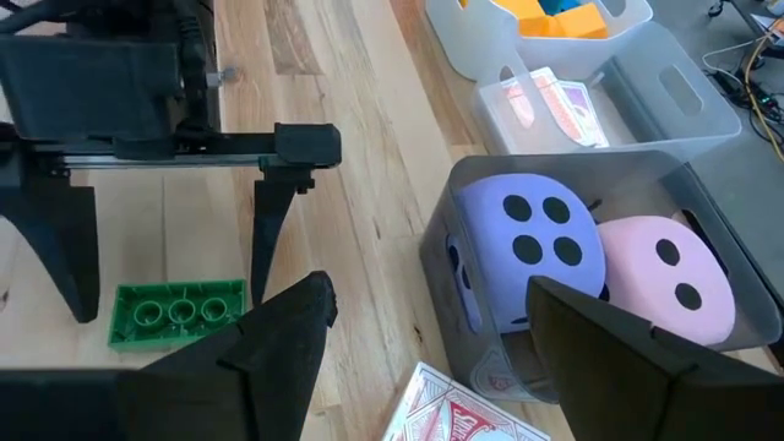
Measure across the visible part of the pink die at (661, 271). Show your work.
Physical size ≈ 8.2 cm
Opposite edges: (603, 242), (734, 307)
Apparent size = √((734 − 603)² + (307 − 242)²) = 146 px
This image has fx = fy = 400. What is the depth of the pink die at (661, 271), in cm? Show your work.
Distance = focal length × physical size / apparent size = 400 × 8.2 / 146 = 22.5 cm
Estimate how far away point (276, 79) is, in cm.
33.3
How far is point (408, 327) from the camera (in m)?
0.263
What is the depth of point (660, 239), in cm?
24.2
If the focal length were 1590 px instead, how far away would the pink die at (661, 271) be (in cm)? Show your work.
Distance = focal length × physical size / apparent size = 1590 × 8.2 / 146 = 89.3 cm
